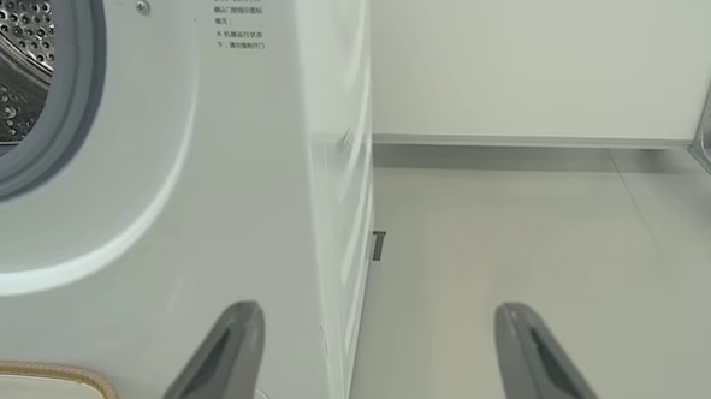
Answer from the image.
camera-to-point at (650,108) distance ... 104.2 cm
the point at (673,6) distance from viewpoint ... 96.3 cm
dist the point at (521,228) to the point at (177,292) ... 65.0 cm
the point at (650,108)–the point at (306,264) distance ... 81.9 cm
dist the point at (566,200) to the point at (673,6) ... 32.1 cm
